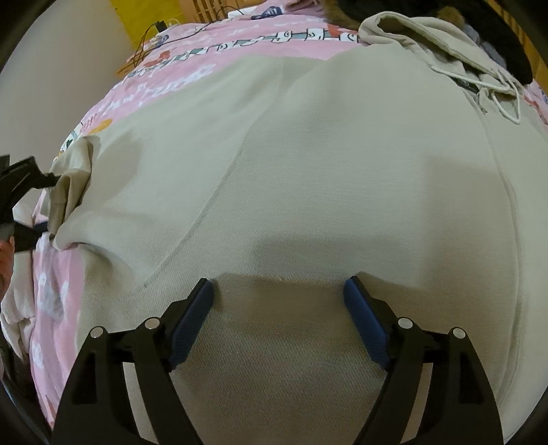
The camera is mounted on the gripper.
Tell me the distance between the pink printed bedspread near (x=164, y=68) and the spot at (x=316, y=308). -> About 569 mm.
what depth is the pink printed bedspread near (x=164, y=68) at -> About 348 mm.
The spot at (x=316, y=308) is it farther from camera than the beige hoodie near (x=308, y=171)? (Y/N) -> N.
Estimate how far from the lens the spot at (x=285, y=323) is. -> About 100 mm.
